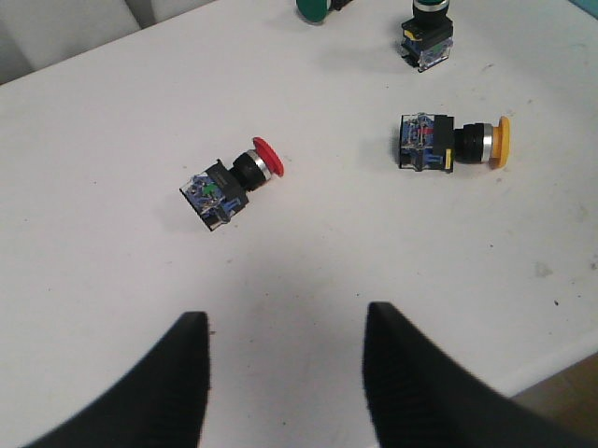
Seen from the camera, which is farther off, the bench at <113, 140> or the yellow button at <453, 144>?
the bench
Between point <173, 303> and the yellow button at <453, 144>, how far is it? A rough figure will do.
around 23 cm
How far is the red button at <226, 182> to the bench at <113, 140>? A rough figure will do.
around 15 cm
